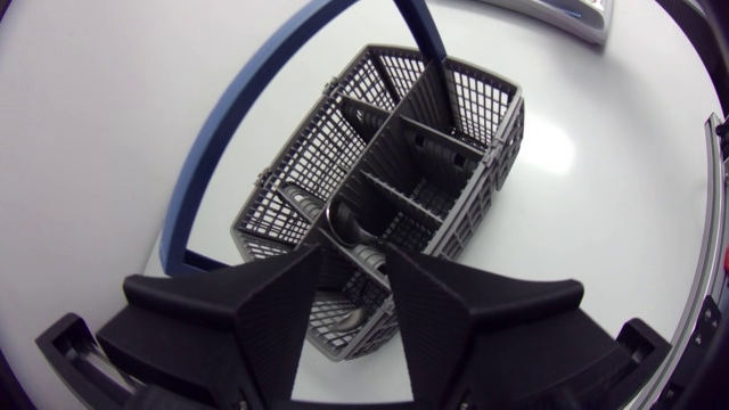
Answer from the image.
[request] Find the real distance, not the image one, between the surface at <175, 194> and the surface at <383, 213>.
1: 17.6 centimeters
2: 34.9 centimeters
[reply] 1
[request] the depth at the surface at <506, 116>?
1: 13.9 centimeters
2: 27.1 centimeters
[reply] 1
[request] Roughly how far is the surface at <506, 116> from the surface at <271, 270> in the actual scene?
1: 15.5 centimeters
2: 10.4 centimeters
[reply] 1
